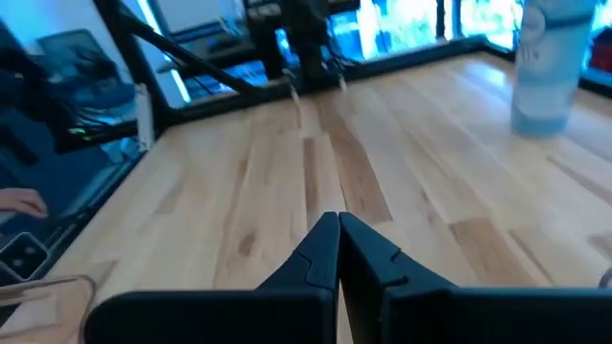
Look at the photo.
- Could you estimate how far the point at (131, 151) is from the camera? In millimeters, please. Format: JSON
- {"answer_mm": 657}
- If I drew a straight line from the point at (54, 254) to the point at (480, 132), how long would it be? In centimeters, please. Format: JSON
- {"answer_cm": 56.2}
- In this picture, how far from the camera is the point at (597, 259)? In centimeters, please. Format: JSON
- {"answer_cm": 22.9}
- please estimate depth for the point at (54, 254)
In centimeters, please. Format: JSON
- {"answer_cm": 37.8}
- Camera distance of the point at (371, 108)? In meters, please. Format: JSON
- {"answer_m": 0.556}
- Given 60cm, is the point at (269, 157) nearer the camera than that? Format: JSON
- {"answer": true}
